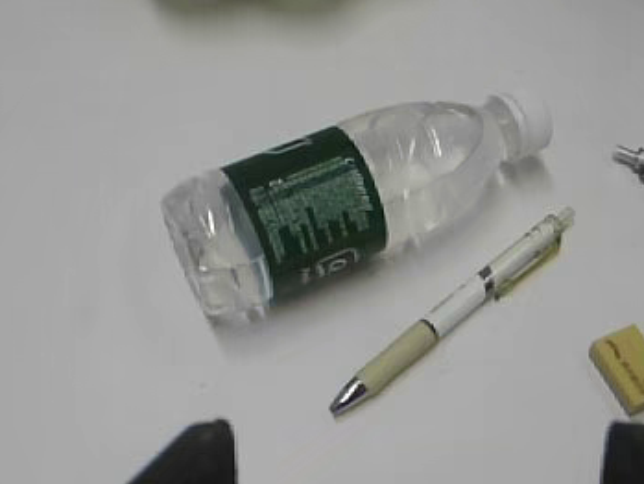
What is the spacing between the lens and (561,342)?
383 millimetres

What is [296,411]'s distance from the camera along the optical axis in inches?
14.60

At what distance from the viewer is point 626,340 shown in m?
0.370

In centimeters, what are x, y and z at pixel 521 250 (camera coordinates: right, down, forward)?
(8.9, 0.4, 40.2)

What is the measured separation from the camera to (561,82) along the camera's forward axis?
0.471 m

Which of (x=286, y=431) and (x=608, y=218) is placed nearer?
(x=286, y=431)

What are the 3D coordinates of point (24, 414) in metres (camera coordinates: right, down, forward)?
(-0.118, 0.069, 0.376)

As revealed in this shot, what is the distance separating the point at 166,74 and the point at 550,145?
20.2 centimetres

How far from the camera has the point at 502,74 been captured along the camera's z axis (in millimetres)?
476

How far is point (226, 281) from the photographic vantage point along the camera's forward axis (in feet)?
1.186

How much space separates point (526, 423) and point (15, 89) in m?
0.307

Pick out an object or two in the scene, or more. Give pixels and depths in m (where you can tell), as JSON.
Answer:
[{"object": "water bottle", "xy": [338, 204]}, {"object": "pen", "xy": [454, 313], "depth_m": 0.386}]

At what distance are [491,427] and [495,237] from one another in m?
0.095

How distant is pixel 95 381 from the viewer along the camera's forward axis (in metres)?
0.384

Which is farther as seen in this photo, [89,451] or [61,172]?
[61,172]

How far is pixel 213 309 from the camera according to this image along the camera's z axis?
1.221ft

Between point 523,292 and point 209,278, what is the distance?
0.456 feet
